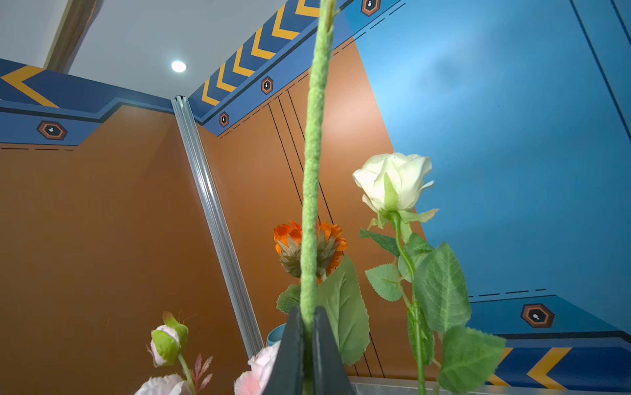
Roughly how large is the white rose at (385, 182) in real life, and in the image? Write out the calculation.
Actual span ≈ 6.4 cm
Edges: (357, 183), (423, 181)
Span in the image = √((423 − 357)² + (183 − 181)²) = 66 px
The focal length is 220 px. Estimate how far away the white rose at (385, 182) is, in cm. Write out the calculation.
Depth = focal length × actual span ÷ span in the image = 220 × 6.4 ÷ 66 = 21.3 cm
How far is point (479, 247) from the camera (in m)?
0.45
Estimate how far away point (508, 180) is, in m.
0.41
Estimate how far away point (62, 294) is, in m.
0.45
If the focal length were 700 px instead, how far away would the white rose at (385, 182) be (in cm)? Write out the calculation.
Depth = focal length × actual span ÷ span in the image = 700 × 6.4 ÷ 66 = 67.9 cm
